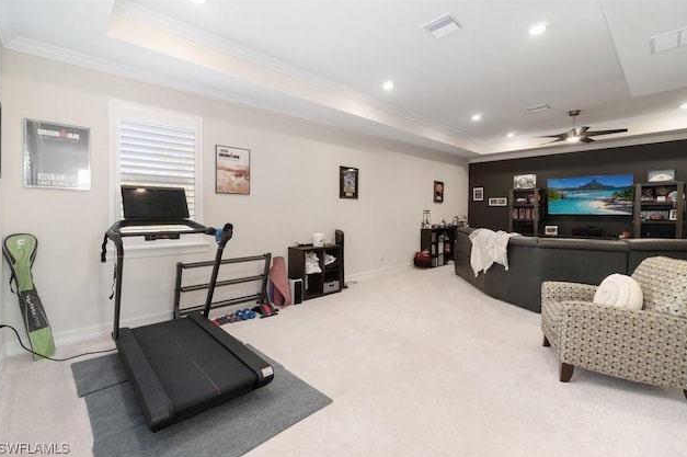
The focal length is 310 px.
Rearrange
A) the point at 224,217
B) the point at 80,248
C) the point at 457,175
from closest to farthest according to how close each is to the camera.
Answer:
the point at 80,248
the point at 224,217
the point at 457,175

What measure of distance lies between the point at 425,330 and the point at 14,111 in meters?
4.28

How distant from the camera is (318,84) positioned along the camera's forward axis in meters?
4.04

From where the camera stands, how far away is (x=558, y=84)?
418cm

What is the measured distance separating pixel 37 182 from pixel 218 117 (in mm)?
1822

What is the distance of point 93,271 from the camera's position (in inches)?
119

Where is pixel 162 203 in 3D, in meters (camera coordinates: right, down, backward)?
(-1.72, -0.24, -2.96)

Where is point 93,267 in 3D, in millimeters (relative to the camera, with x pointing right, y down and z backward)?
(-2432, 384, -3021)

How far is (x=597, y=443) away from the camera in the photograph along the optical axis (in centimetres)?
172

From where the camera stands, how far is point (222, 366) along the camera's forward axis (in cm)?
219

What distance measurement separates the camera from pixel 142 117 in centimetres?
323

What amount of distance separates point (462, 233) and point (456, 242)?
57 centimetres

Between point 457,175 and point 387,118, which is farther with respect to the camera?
point 457,175

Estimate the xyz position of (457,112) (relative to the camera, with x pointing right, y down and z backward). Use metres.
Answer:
(1.98, -2.01, -5.36)

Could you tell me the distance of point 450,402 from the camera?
2088 millimetres

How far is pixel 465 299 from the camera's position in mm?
4432

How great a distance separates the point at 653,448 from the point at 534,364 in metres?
0.93

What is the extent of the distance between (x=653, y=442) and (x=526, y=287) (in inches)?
92.6

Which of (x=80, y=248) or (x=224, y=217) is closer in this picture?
(x=80, y=248)

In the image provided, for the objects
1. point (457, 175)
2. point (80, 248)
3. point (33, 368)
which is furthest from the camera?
point (457, 175)

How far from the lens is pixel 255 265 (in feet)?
13.7

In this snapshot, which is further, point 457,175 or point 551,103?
point 457,175

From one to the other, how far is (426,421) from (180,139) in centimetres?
357
